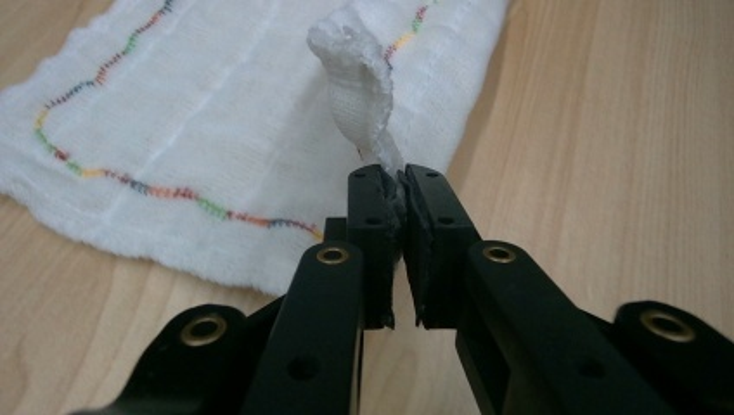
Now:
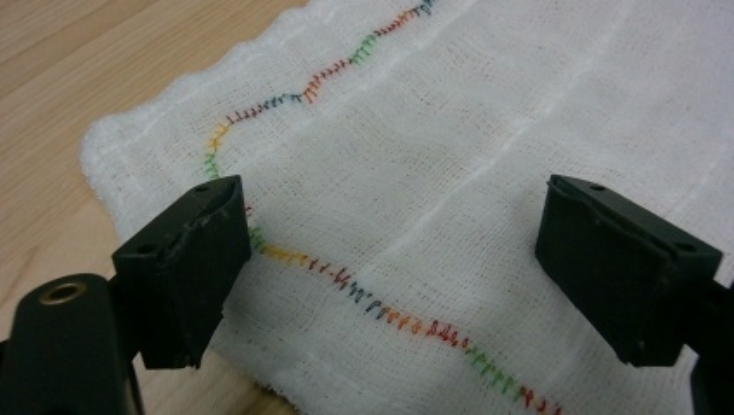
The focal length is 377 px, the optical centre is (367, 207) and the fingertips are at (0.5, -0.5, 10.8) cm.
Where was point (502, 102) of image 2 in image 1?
[217, 59]
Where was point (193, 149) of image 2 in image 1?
[24, 129]
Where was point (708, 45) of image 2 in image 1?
out of view
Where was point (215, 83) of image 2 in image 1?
[32, 87]
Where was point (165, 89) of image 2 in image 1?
out of view
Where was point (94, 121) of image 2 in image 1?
out of view
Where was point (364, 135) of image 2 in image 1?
[135, 94]
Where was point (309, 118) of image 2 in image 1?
[100, 93]
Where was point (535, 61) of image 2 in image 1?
[234, 28]
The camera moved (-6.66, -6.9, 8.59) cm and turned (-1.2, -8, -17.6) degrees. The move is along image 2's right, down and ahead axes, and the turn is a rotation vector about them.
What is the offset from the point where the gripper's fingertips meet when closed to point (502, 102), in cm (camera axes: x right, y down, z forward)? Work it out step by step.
Match in image 1: (217, 59)
Lens distortion: small
Corrected for the turn = (217, 59) rotated by (1.2, 8, 17.6) degrees = (324, 26)
Disparity in x = 324 - 502 = -178 px
Pixels from centre = 324 - 367 = -43 px
Depth = (focal length * move right - pixels from centre * move ahead) / disparity = (377 * (-6.66) - (-43) * 8.59) / (-178) = (-2510.82 - (-369.37)) / (-178) = -2141.45 / (-178) = 12.0 cm
Right of the camera = (x - centre x) * depth / focal length = (502 - 367) * 12.0 / 377 = 4.3 cm
Down from the camera = (y - centre y) * depth / focal length = (102 - 207) * 12.0 / 377 = -3.3 cm
From the fingertips = (right, down, depth) - fingertips = (4.3, -3.3, 12.0) - (0.5, -0.5, 10.8) = (3.8, -2.8, 1.2) cm
Between the fingers? no
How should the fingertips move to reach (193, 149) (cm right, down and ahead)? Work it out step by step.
Match in image 1: (24, 129)
Lens distortion: small
Corrected for the turn = (24, 129) rotated by (1.2, 8, 17.6) degrees = (143, 46)
Disparity in y = 46 - 149 = -103 px
Pixels from centre = 46 - 207 = -161 px
Depth = (focal length * move down - pixels from centre * move ahead) / disparity = (377 * (-6.9) - (-161) * 8.59) / (-103) = (-2601.3 - (-1382.99)) / (-103) = -1218.31 / (-103) = 11.8 cm
Right of the camera = (x - centre x) * depth / focal length = (193 - 367) * 11.8 / 377 = -5.4 cm
Down from the camera = (y - centre y) * depth / focal length = (149 - 207) * 11.8 / 377 = -1.8 cm
From the fingertips = (right, down, depth) - fingertips = (-5.4, -1.8, 11.8) - (0.5, -0.5, 10.8) = (-5.9, -1.3, 1.0) cm
Between the fingers? no
